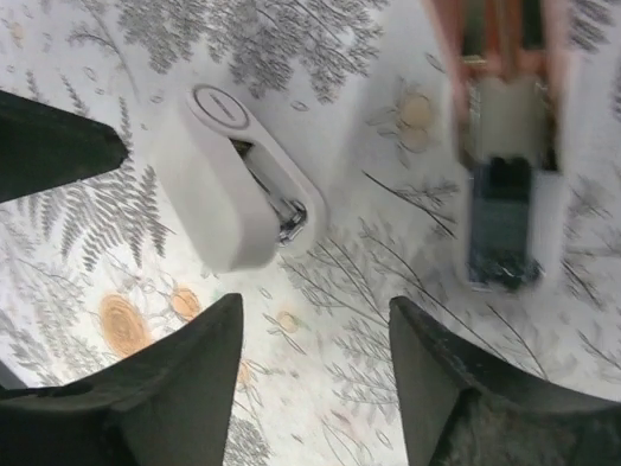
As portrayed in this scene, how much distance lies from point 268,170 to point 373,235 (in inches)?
1.68

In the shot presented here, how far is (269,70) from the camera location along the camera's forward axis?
16.1cm

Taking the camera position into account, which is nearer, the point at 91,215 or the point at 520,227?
the point at 520,227

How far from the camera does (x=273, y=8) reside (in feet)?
0.507

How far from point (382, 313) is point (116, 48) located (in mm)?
155

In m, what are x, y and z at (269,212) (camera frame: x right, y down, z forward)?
(-0.012, -0.006, 0.136)

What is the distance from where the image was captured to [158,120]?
0.642ft

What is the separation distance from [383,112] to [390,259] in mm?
47

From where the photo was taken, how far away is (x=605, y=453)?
0.139 feet

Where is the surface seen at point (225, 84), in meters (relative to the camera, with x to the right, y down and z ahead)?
(-0.031, -0.054, 0.172)

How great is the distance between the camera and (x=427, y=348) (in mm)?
98

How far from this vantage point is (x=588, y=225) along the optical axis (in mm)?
119

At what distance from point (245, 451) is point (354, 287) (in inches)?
4.36

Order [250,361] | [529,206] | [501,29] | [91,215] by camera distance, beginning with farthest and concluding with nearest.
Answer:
[91,215]
[250,361]
[529,206]
[501,29]

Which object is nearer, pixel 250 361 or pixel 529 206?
pixel 529 206

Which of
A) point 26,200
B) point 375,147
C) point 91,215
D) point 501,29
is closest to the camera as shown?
point 501,29

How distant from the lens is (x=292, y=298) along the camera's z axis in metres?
0.179

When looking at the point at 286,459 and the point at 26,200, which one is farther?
the point at 26,200

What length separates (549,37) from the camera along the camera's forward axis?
0.086 meters

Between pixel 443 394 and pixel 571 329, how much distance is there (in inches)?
2.51

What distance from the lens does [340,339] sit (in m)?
0.171

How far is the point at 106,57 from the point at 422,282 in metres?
0.165

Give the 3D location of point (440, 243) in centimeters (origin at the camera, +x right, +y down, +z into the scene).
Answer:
(4.0, 0.3, 14.2)
